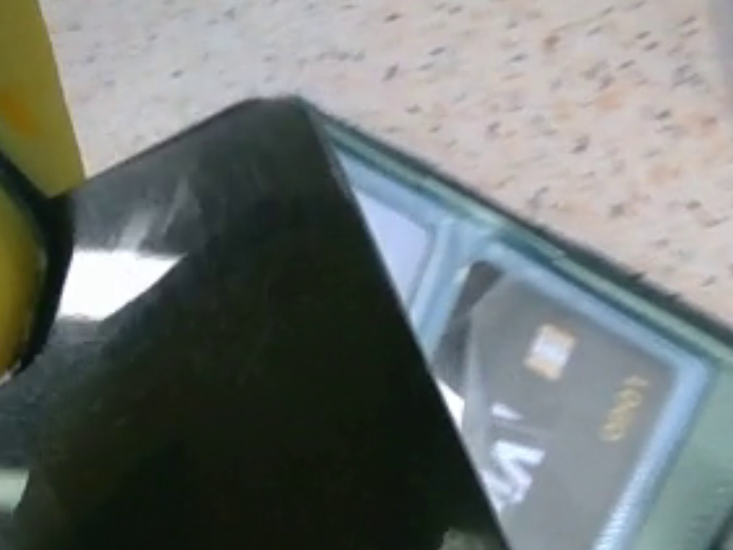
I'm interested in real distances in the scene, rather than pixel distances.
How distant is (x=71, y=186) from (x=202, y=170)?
0.015 m

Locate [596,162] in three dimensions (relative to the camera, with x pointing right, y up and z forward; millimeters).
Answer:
(52, 25, 232)

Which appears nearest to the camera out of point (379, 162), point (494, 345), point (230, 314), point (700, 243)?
point (230, 314)

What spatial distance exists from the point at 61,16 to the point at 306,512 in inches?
12.82

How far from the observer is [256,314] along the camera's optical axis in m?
0.071

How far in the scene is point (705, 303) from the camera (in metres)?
0.217

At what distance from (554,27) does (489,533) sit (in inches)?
7.35

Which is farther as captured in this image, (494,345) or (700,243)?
(494,345)

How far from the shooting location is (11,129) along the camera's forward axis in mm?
79

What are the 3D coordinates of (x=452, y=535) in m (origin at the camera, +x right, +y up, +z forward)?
(0.006, -0.018, 0.071)

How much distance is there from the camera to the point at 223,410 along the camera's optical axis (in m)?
0.074

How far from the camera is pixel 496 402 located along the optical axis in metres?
0.240

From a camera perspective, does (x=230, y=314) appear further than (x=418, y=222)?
No

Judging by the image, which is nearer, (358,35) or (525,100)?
(525,100)

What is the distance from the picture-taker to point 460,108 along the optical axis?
0.255m

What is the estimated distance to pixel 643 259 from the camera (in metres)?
0.226

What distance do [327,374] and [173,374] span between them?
0.041 ft

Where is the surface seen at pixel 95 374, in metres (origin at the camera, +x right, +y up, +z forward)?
(-0.021, -0.008, 0.077)

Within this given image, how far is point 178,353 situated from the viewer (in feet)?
0.243

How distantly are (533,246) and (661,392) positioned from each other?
0.045m

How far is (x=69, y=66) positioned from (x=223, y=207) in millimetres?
314

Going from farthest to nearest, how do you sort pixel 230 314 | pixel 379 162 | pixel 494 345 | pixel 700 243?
pixel 379 162 > pixel 494 345 > pixel 700 243 > pixel 230 314

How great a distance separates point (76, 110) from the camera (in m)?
0.357
